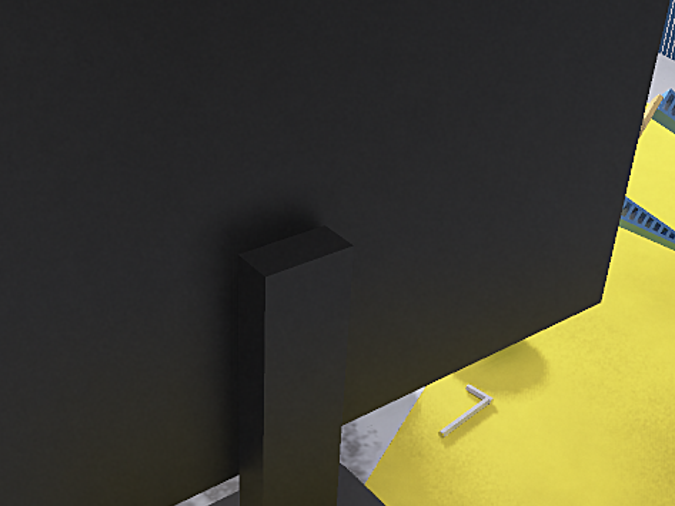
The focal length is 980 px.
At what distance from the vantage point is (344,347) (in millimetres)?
541

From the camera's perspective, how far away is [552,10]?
1.849 feet

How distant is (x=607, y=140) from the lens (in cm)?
65.8

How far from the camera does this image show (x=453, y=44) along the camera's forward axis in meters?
0.525

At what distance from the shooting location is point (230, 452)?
22.17 inches

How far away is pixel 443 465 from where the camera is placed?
77.3 centimetres

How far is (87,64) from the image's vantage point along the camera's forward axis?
0.399 m

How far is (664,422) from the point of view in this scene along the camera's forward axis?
0.830 meters
